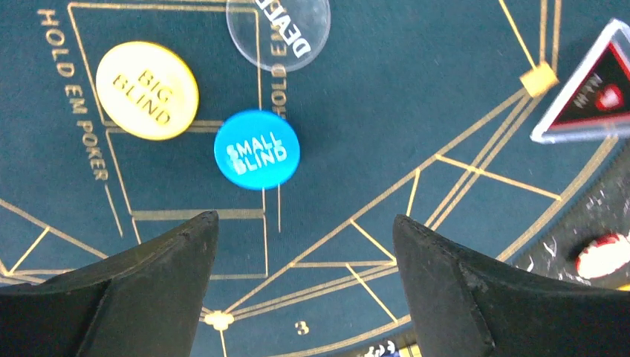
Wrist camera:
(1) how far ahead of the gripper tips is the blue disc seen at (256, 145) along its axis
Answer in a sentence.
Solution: That'd be 5.4 cm.
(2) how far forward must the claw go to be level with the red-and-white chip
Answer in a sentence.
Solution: I'd say 3.9 cm.
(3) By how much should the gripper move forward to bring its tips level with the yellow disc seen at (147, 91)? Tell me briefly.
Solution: 6.0 cm forward.
